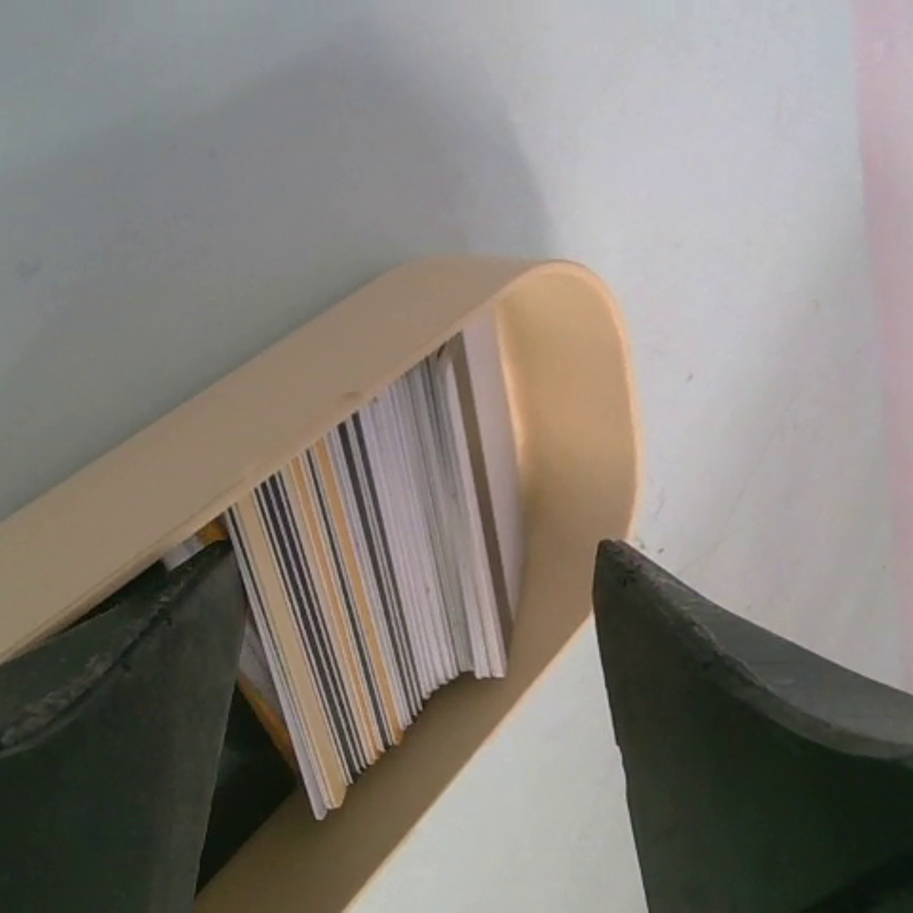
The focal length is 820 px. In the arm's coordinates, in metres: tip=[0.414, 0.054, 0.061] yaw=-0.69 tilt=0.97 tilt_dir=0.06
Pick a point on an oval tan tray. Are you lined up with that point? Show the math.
Oval tan tray: at (16, 584)
Where the gripper would land if lowered straight down: (325, 522)
Offset right in the image ≈ -0.060 m
Offset up in the image ≈ 0.007 m (measured parallel to the ground, though from here the point appears below the landing spot)
Image right, in the arm's axes = (cos(yaw), sin(yaw)) = (cos(-0.69), sin(-0.69)) = (0.771, -0.637)
Image up, in the arm's axes = (-sin(yaw), cos(yaw)) = (0.637, 0.771)
Move = offset right * image right + offset up * image up = -0.060 * (0.771, -0.637) + 0.007 * (0.637, 0.771) = (-0.042, 0.044) m
New position = tip + move = (0.414, 0.054) + (-0.042, 0.044) = (0.372, 0.098) m
Length of the move = sqrt((-0.042)^2 + 0.044^2) = 0.061 m
Lined up (within 0.02 m)? 0.061 >= 0.02, so no
